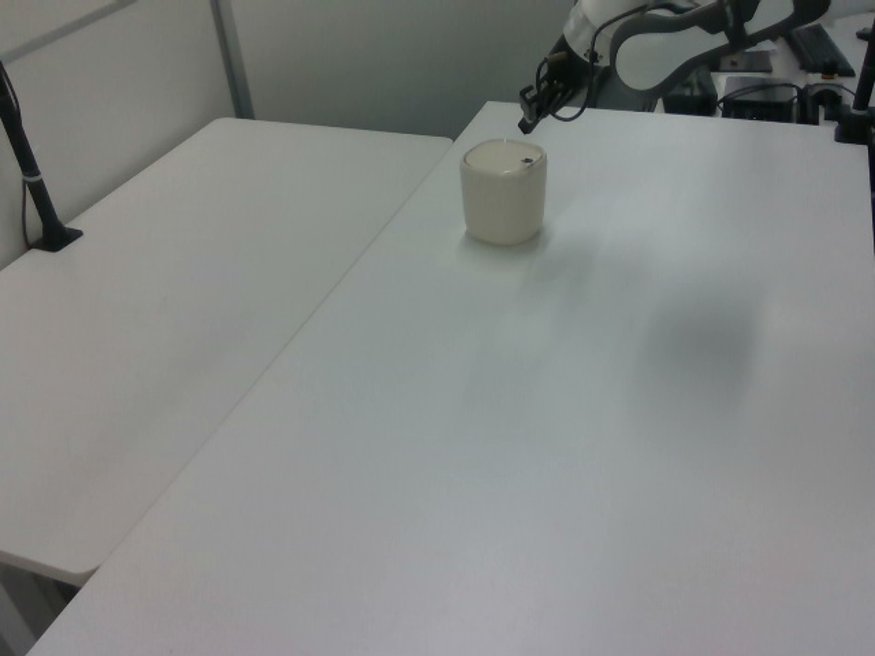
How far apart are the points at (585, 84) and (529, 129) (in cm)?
13.1
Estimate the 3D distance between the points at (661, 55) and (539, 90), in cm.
24.6
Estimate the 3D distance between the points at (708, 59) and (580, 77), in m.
0.232
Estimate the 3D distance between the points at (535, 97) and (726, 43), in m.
0.319
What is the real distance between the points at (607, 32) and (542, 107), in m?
0.172
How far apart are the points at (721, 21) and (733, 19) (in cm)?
1.3
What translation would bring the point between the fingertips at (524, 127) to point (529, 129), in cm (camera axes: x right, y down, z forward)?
0.7, 0.6, -1.5
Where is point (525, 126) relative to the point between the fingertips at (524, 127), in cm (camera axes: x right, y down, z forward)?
0.0, 0.3, -2.2
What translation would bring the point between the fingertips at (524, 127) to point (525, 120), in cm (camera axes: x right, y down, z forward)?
-0.1, -0.4, -2.6
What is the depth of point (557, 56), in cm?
116.9
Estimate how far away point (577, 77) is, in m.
1.170
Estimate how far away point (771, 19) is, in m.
0.919
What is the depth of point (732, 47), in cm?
95.3
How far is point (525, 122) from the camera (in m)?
1.281
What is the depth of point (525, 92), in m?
1.201
